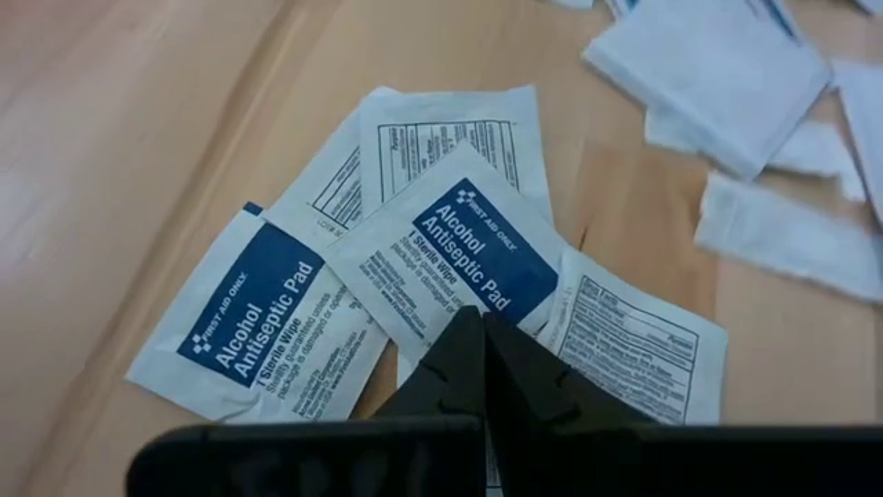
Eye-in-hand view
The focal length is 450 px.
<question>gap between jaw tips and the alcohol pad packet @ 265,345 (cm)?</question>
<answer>5 cm</answer>
